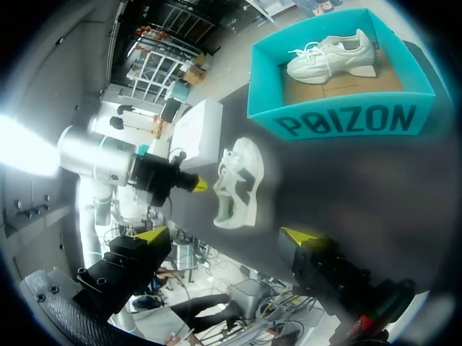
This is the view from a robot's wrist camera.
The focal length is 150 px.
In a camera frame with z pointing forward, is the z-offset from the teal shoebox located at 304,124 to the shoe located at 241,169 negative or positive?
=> positive
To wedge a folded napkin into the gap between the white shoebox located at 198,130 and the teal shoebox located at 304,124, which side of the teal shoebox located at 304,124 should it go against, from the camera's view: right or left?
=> left
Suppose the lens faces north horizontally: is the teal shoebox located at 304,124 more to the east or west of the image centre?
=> east
